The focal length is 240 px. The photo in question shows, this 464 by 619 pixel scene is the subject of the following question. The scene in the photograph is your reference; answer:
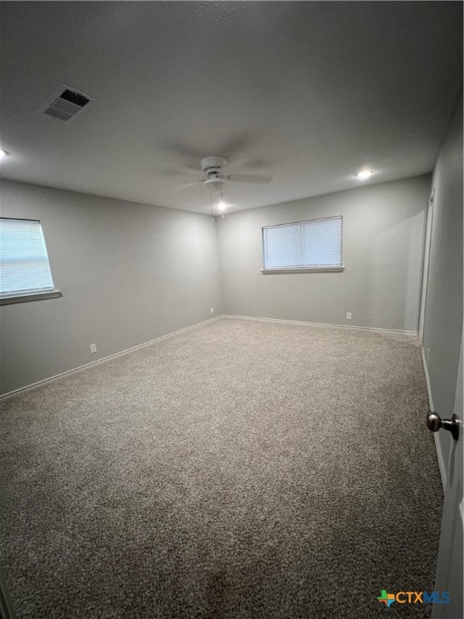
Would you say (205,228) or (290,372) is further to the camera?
(205,228)

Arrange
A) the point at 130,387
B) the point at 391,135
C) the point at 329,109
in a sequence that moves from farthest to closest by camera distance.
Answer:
the point at 130,387
the point at 391,135
the point at 329,109

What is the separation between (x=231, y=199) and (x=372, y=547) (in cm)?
419

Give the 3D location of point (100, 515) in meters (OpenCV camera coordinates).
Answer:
(-0.74, 1.16, 1.36)

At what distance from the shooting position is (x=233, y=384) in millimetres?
2686

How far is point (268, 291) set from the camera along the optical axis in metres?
5.06

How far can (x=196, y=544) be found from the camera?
1.19 metres

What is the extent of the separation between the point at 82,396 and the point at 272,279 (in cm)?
373

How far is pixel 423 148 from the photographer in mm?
2443

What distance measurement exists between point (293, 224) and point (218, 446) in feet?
13.1

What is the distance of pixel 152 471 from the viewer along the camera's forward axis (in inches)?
64.3

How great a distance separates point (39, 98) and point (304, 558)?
9.18ft

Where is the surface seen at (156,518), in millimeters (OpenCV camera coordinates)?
(-413, 1146, 1325)

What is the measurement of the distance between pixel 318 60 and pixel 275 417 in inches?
94.3

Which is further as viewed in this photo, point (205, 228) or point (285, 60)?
point (205, 228)

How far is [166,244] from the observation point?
443cm

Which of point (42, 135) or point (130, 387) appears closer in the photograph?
point (42, 135)

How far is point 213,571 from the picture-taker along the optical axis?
3.53 ft

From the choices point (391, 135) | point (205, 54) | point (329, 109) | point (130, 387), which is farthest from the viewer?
point (130, 387)

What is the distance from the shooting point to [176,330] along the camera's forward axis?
4.77 m

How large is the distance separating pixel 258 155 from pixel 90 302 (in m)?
2.89

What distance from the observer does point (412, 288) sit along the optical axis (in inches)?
145

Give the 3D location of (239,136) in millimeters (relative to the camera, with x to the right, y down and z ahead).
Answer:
(63, -1432, 2002)
